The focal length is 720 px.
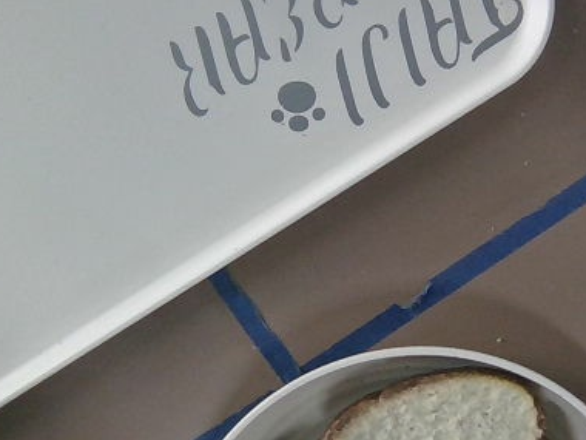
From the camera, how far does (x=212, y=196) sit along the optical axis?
0.970 feet

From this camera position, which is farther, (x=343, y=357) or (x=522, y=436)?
(x=343, y=357)

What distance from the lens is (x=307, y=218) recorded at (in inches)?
11.64

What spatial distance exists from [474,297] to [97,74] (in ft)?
0.576

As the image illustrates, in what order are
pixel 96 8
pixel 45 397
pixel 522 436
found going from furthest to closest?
pixel 45 397 > pixel 96 8 > pixel 522 436

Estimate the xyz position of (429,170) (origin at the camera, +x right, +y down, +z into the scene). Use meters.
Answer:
(0.055, -0.020, 0.289)

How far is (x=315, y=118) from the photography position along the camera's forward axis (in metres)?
0.289

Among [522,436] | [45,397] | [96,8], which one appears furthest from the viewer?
[45,397]

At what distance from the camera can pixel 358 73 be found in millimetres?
285

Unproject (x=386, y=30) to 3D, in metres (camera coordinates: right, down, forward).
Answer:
(0.037, -0.075, 0.282)

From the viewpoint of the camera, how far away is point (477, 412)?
27.0 cm

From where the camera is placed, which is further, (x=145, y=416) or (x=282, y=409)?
(x=145, y=416)

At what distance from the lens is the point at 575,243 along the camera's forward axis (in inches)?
11.26

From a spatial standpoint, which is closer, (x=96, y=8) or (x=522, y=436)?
(x=522, y=436)

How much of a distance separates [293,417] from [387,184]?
102 millimetres

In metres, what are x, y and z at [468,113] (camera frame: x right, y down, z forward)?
(0.070, -0.043, 0.285)

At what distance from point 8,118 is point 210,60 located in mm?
83

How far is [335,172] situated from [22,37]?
13.2cm

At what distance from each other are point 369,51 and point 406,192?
58 millimetres

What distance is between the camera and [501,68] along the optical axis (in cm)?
27.7

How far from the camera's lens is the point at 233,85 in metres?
0.290

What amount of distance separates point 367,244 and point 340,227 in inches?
0.53

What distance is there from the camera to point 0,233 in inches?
12.02
